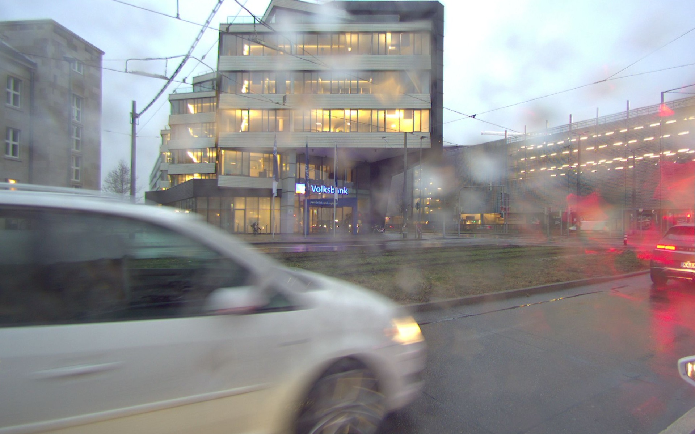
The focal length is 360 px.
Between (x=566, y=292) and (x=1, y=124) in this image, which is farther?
(x=1, y=124)

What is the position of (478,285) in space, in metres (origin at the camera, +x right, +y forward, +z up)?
(2.73, 7.60, -1.34)

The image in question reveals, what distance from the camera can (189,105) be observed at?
172cm

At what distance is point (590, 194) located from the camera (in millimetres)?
75443

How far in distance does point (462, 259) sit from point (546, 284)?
4407 mm

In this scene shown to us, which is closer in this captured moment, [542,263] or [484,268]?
[484,268]

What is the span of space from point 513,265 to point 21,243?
11748 millimetres

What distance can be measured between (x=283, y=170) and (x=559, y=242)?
25153mm

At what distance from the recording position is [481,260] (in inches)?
479

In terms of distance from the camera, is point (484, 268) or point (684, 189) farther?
point (684, 189)

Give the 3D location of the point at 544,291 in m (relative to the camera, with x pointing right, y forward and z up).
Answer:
(4.17, 7.67, -1.48)

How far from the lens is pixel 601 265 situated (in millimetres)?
10993

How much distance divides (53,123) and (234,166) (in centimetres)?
1424

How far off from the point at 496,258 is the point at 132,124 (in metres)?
23.9

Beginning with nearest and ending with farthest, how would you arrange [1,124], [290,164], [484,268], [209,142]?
[484,268]
[1,124]
[290,164]
[209,142]

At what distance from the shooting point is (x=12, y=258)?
5.40 feet

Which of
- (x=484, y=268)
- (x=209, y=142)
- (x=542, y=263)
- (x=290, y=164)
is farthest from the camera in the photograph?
(x=209, y=142)

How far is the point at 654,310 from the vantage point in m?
8.84

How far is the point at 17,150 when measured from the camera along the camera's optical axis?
26.0 metres

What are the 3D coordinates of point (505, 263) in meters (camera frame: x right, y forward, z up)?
(5.02, 11.55, -1.37)

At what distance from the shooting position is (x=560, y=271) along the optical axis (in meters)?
9.60

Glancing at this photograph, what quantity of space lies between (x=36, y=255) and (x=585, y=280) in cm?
1036

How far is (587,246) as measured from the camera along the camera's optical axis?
19.9 metres
